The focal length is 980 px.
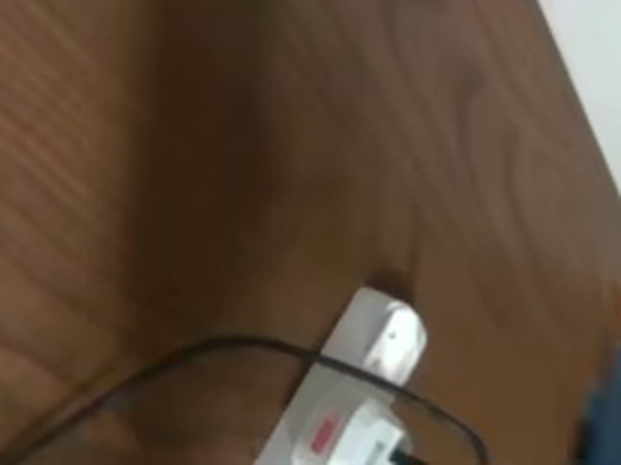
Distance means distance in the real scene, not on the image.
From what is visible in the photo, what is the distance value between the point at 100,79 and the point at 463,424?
1.319 ft

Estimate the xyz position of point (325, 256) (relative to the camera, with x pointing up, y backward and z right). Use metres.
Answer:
(-0.013, -0.526, 0.010)

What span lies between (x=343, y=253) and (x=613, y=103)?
24.9 centimetres

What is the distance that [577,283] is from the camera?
769mm

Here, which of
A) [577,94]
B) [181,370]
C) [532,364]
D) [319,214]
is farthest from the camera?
[532,364]

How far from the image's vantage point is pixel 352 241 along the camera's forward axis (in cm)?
53.7

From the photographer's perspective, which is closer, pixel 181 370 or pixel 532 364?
pixel 181 370

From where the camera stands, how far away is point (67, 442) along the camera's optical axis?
1.441ft

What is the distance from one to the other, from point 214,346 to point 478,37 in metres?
0.235

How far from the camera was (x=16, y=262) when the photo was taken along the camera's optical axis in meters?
0.393

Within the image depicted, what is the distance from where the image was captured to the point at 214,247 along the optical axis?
466 mm

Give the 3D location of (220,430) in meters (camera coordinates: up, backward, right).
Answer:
(-0.100, -0.507, -0.043)

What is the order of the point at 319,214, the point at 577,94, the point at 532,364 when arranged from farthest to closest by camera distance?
the point at 532,364
the point at 577,94
the point at 319,214

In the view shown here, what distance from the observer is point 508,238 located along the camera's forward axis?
66.3 cm

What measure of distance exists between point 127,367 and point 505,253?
12.16 inches

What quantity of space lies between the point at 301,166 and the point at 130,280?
0.346ft

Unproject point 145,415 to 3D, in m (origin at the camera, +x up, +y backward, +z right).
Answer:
(-0.084, -0.468, -0.073)

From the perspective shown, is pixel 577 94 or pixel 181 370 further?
pixel 577 94

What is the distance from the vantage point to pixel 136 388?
45.7cm

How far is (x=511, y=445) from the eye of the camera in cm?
77.1

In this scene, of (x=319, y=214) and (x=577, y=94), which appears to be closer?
(x=319, y=214)

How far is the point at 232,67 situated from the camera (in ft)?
1.441

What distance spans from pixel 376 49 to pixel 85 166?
0.563 feet
